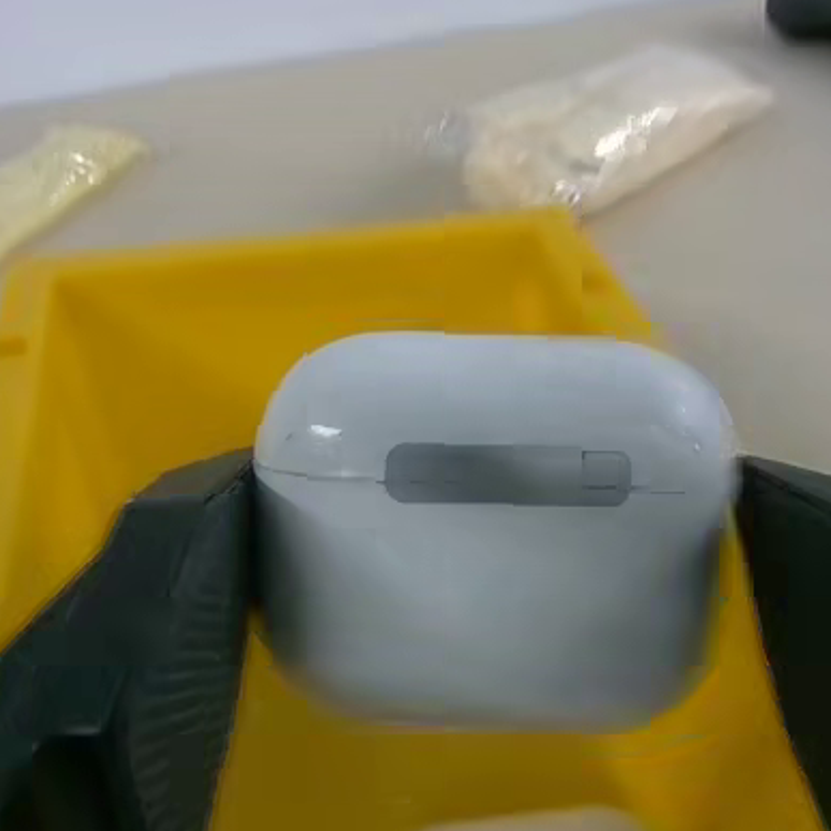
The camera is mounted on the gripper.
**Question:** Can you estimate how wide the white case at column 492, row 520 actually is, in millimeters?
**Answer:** 48

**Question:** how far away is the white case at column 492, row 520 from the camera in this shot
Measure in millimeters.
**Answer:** 85

